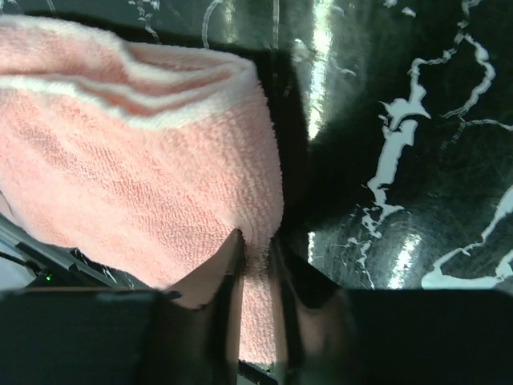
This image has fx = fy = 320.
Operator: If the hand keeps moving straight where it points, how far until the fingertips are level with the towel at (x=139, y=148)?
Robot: 0.024 m.
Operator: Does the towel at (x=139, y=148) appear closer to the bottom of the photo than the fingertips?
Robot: No.
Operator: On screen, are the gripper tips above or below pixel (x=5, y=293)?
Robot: Above.
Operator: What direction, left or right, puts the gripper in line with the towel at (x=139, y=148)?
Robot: Left.
